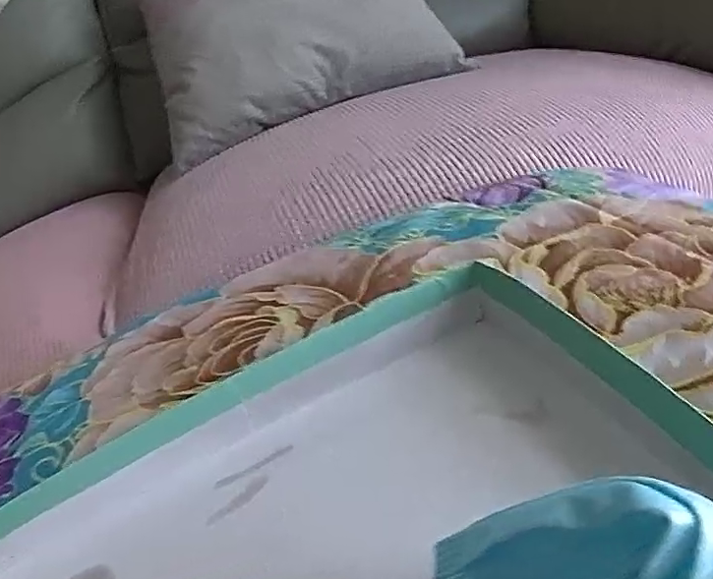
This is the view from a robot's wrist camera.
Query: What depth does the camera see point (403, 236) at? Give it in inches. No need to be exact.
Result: approx. 16 in
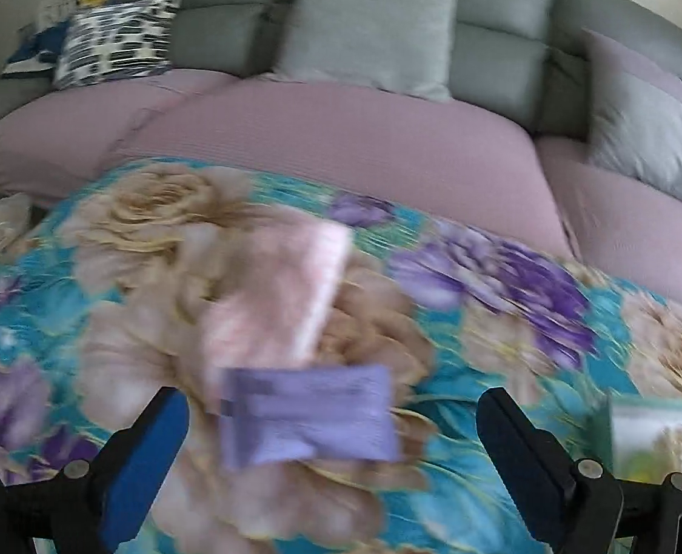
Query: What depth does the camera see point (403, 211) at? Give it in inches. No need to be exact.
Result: approx. 16 in
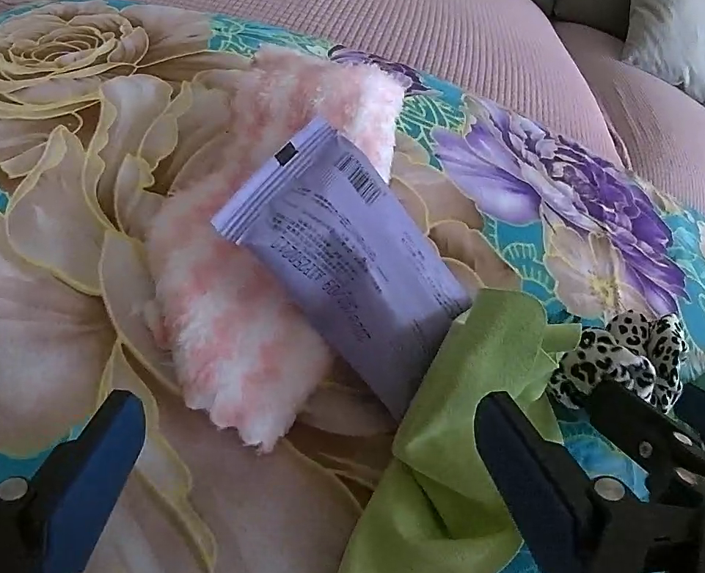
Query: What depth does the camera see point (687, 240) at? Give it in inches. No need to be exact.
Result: approx. 11 in
